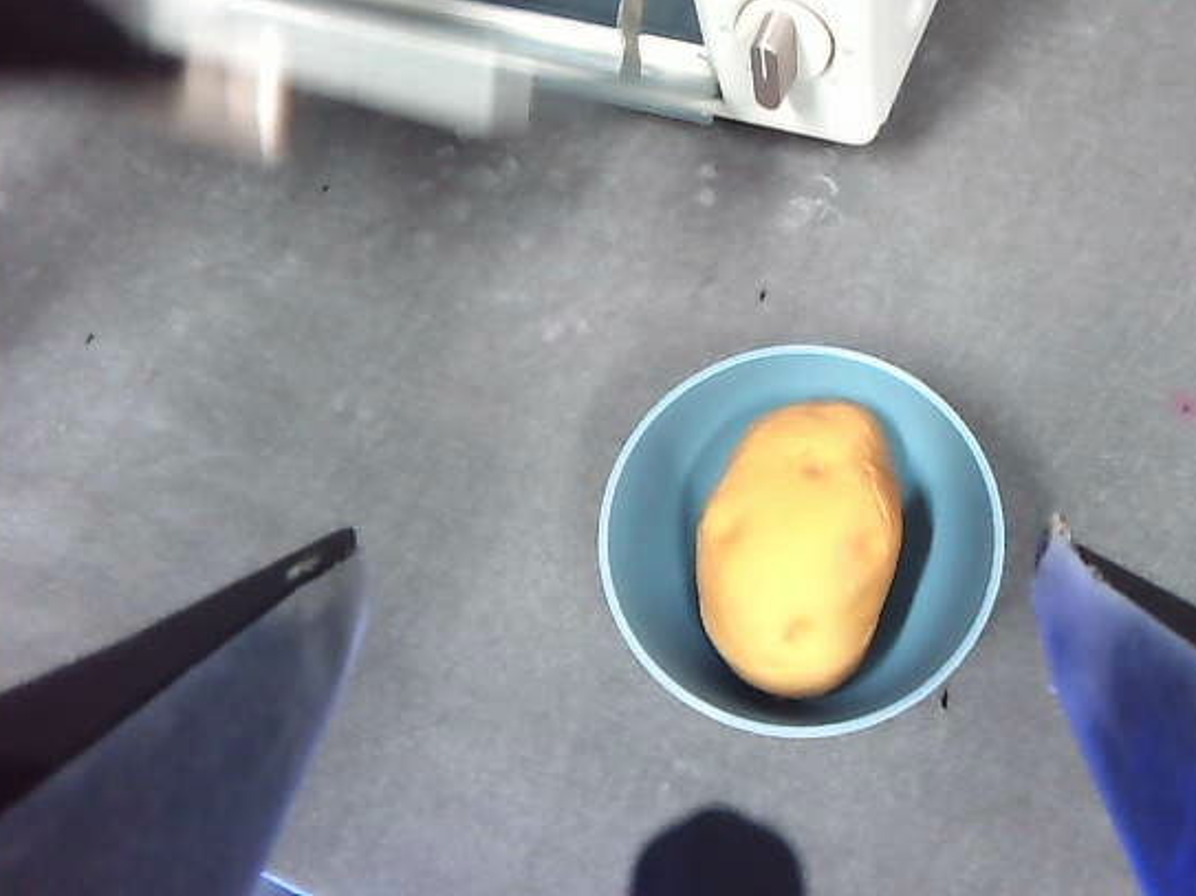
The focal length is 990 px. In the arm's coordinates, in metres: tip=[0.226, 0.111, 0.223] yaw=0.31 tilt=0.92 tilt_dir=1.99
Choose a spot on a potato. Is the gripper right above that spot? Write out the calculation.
Potato: at (802, 547)
Going straight down, the gripper lands at: (784, 793)
Offset right in the picture ≈ 0.010 m
Offset up in the picture ≈ 0.057 m
Picture right, in the arm's axes = (cos(yaw), sin(yaw)) = (cos(0.31), sin(0.31)) = (0.952, 0.305)
Picture up, in the arm's axes = (-sin(yaw), cos(yaw)) = (-0.305, 0.952)
Move = offset right · picture right + offset up · picture up = 0.010 · (0.952, 0.305) + 0.057 · (-0.305, 0.952) = (-0.008, 0.057) m
New position = tip + move = (0.226, 0.111) + (-0.008, 0.057) = (0.218, 0.168) m
Length of the move = √((-0.008)² + 0.057²) = 0.058 m
Lined up (within 0.02 m)? 0.058 ≥ 0.02, so no
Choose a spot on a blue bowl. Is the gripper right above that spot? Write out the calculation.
Blue bowl: at (648, 569)
Going straight down, the gripper lands at: (784, 793)
Offset right in the picture ≈ -0.040 m
Offset up in the picture ≈ 0.061 m
Picture right, in the arm's axes = (cos(yaw), sin(yaw)) = (cos(0.31), sin(0.31)) = (0.952, 0.305)
Picture up, in the arm's axes = (-sin(yaw), cos(yaw)) = (-0.305, 0.952)
Move = offset right · picture right + offset up · picture up = -0.040 · (0.952, 0.305) + 0.061 · (-0.305, 0.952) = (-0.057, 0.046) m
New position = tip + move = (0.226, 0.111) + (-0.057, 0.046) = (0.169, 0.157) m
Length of the move = √((-0.057)² + 0.046²) = 0.073 m
Lined up (within 0.02 m)? 0.073 ≥ 0.02, so no
